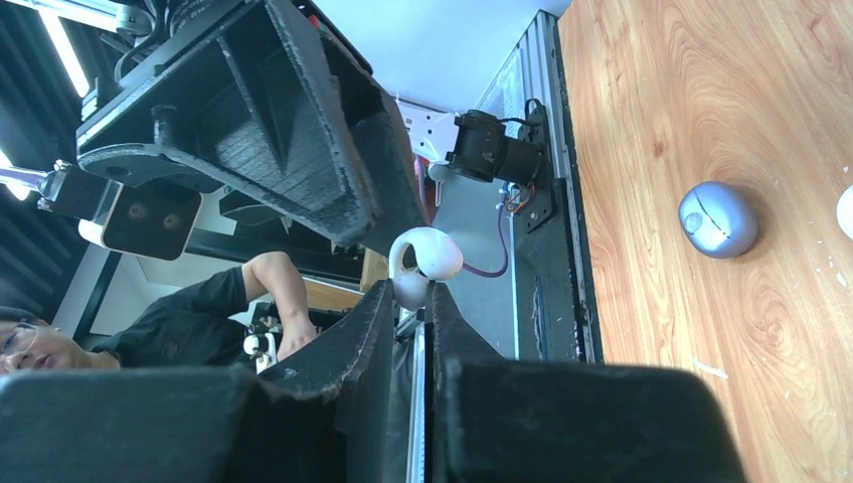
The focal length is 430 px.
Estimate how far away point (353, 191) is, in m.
0.121
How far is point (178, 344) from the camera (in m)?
1.003
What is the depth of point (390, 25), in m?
0.801
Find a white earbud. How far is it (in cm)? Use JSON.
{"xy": [437, 251], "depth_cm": 13.5}
